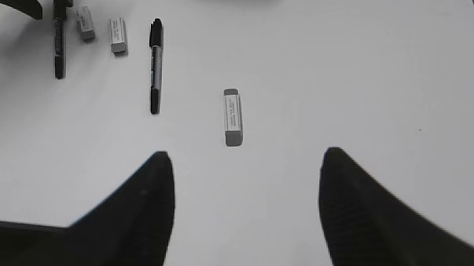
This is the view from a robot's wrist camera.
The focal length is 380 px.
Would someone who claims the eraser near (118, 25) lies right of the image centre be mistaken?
yes
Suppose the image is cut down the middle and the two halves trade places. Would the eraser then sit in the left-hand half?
no
